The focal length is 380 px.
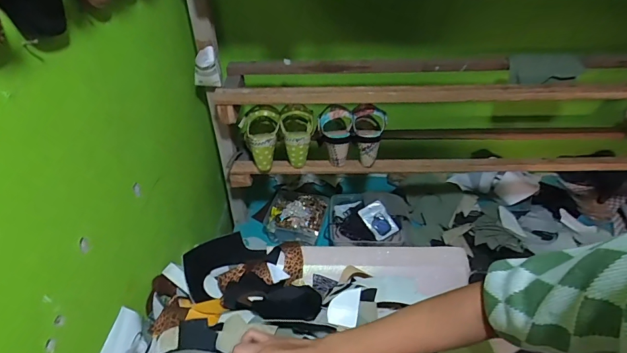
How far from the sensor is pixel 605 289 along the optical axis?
26.2 centimetres

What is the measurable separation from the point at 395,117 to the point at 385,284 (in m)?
0.540

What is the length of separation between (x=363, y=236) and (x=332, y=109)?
1.131ft

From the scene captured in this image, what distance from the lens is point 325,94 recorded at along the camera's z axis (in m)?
0.814

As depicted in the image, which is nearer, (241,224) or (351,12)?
(351,12)

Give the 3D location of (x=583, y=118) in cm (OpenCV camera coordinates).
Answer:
(77.8, -16.6, 108.8)

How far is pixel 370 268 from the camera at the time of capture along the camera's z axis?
0.827 meters

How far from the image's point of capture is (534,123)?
1160mm

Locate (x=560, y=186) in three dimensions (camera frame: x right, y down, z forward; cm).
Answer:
(77.6, 3.0, 118.7)

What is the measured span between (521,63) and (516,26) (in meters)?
0.245

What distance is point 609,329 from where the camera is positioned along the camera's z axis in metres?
0.282

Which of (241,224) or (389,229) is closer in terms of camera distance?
(389,229)

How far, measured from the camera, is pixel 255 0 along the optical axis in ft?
3.275

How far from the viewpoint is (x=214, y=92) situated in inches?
32.61

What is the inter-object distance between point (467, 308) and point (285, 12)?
85.7 centimetres

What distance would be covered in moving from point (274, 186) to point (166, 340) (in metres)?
0.721

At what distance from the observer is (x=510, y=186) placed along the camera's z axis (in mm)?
1127

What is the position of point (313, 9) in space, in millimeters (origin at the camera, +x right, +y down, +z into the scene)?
(-1, -440, 998)

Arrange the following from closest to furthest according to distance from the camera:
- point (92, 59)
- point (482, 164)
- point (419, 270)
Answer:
point (92, 59), point (419, 270), point (482, 164)

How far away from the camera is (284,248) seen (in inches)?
32.98

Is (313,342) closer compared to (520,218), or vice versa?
(313,342)

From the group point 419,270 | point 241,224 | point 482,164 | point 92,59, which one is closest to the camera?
point 92,59

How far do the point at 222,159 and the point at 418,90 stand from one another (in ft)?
1.717
